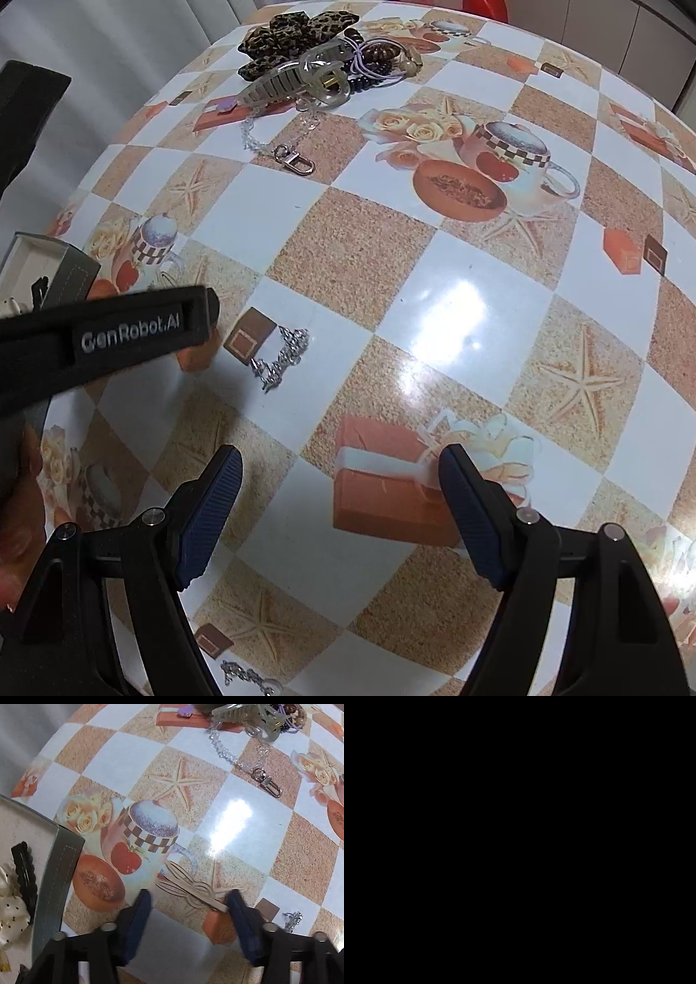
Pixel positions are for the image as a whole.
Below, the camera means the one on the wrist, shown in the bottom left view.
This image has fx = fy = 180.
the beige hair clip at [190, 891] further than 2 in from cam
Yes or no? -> Yes.
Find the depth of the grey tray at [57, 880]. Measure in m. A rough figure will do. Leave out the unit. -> 0.12
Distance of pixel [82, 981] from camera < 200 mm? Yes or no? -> Yes.
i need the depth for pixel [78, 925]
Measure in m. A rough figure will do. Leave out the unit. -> 0.13
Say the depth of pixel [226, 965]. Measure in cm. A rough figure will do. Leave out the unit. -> 11
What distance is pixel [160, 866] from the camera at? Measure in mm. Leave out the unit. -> 131
